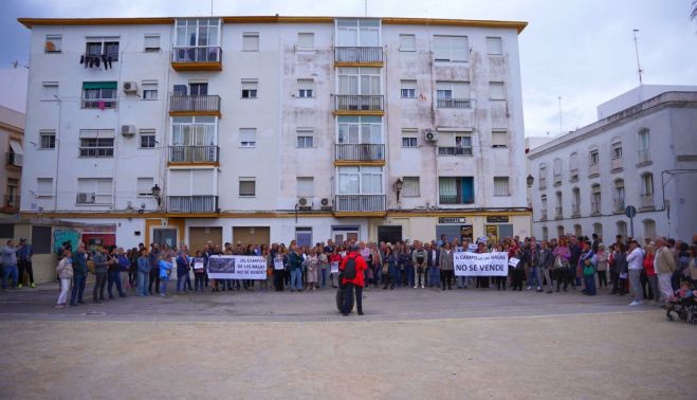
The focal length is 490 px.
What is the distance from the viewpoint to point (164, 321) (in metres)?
11.8

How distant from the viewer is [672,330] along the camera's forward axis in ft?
32.3

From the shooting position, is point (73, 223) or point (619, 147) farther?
point (619, 147)

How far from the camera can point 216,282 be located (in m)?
19.8

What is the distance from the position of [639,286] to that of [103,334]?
14.4 m

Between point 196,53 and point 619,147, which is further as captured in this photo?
point 619,147

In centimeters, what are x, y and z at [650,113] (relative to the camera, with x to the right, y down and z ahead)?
(2038, -581, 3291)

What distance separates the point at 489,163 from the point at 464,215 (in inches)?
152

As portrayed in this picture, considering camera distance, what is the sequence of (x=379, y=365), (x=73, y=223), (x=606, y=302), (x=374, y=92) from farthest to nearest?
(x=374, y=92)
(x=73, y=223)
(x=606, y=302)
(x=379, y=365)

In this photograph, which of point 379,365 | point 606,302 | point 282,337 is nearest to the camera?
point 379,365

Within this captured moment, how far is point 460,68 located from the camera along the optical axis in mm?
32031

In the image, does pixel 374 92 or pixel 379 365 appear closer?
pixel 379 365

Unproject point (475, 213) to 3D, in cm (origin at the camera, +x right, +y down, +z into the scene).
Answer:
(796, 83, 3061)

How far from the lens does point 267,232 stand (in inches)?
1195

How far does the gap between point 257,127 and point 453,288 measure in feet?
56.1

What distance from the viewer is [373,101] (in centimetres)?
3102

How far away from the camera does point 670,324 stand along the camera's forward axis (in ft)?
34.9

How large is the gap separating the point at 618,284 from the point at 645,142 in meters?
21.4

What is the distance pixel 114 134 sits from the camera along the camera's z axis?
3088 centimetres

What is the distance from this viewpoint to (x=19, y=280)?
66.4 ft

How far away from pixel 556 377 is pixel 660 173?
31.6m

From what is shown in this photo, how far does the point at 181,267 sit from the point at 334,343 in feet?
38.9

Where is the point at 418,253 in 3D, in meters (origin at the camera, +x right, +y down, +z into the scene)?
(2.83, 2.17, 19.80)
